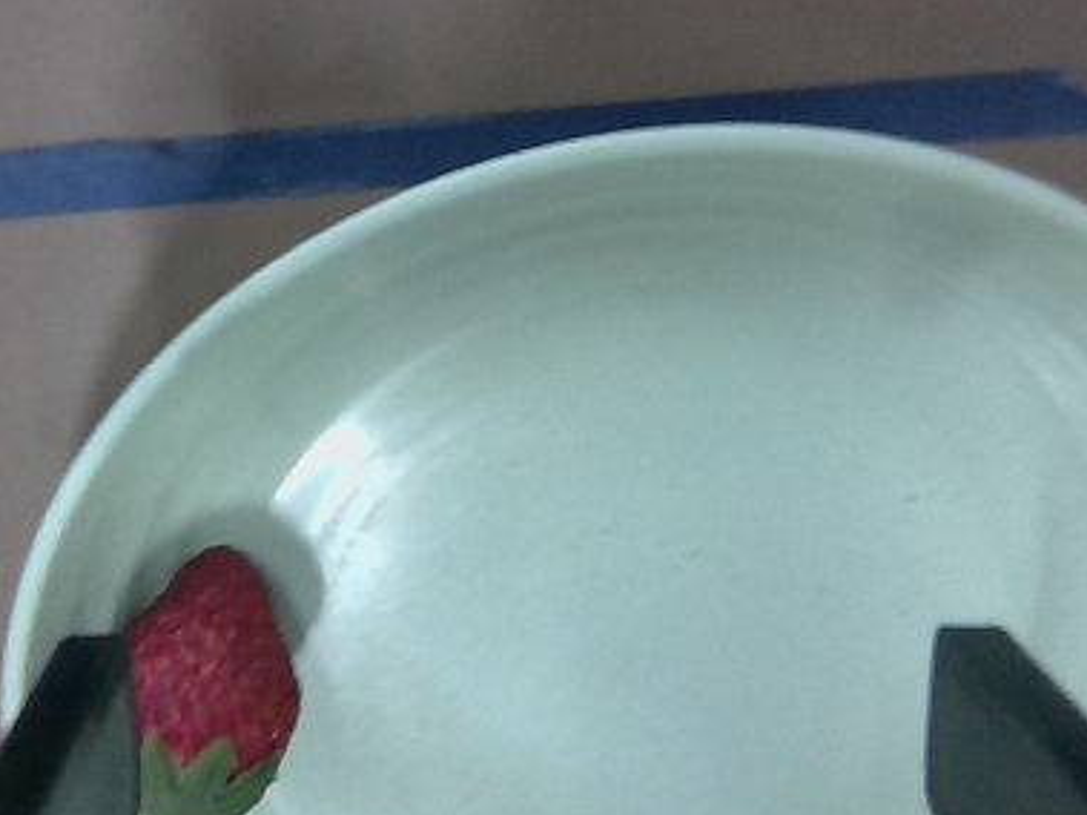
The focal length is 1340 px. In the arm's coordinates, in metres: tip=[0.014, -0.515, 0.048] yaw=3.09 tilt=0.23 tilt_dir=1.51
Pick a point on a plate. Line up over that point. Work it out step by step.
Plate: at (618, 451)
Spot straight below the gripper: (516, 462)
Offset right in the picture ≈ 0.015 m
Offset up in the picture ≈ 0.001 m
Picture right, in the arm's axes = (cos(yaw), sin(yaw)) = (cos(3.09), sin(3.09)) = (-0.999, 0.052)
Picture up, in the arm's axes = (-sin(yaw), cos(yaw)) = (-0.052, -0.999)
Move = offset right × picture right + offset up × picture up = 0.015 × (-0.999, 0.052) + 0.001 × (-0.052, -0.999) = (-0.015, 0.000) m
Goal = tip + move = (0.014, -0.515) + (-0.015, 0.000) = (-0.001, -0.515) m
Length of the move = √((-0.015)² + 0.000²) = 0.015 m
Lined up to begin with (within 0.02 m)? 0.015 < 0.02, so yes
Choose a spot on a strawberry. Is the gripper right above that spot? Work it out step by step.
Strawberry: at (216, 690)
Spot straight below the gripper: (516, 462)
Offset right in the picture ≈ -0.043 m
Offset up in the picture ≈ -0.023 m
Picture right, in the arm's axes = (cos(yaw), sin(yaw)) = (cos(3.09), sin(3.09)) = (-0.999, 0.052)
Picture up, in the arm's axes = (-sin(yaw), cos(yaw)) = (-0.052, -0.999)
Move = offset right × picture right + offset up × picture up = -0.043 × (-0.999, 0.052) + (-0.023) × (-0.052, -0.999) = (0.044, 0.021) m
Goal = tip + move = (0.014, -0.515) + (0.044, 0.021) = (0.058, -0.494) m
Length of the move = √(0.044² + 0.021²) = 0.049 m
Lined up (within 0.02 m)? 0.049 ≥ 0.02, so no
